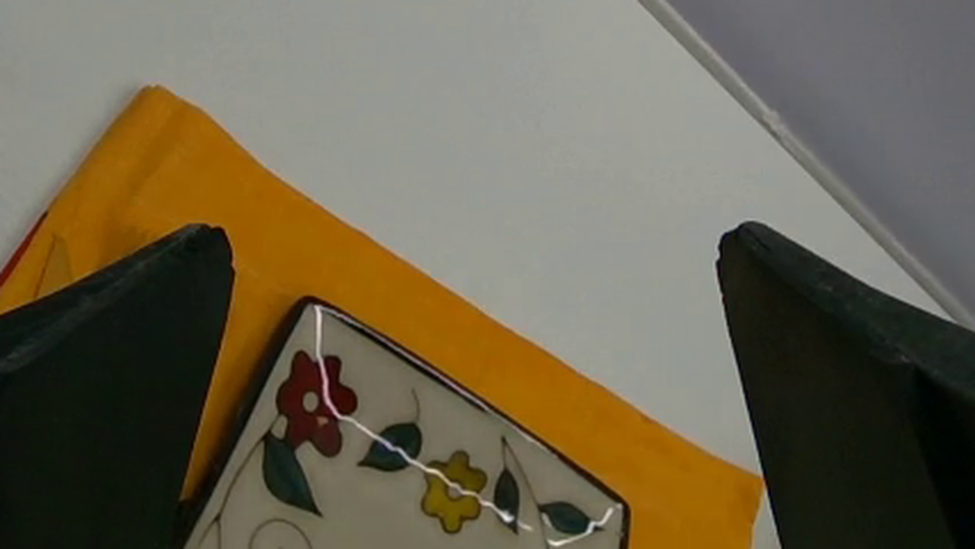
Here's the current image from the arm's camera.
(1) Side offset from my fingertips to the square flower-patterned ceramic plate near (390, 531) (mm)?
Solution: left 44
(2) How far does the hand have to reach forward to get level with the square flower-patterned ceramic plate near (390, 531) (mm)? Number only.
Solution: 26
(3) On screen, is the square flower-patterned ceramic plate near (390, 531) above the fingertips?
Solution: no
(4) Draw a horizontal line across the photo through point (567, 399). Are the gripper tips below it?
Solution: no
